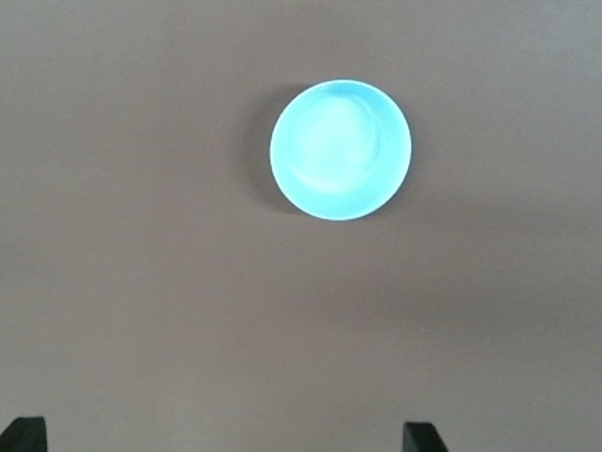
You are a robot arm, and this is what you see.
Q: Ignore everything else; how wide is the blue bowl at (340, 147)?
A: It measures about 12.2 cm.
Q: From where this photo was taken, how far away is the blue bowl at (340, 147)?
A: 55.2 cm, roughly.
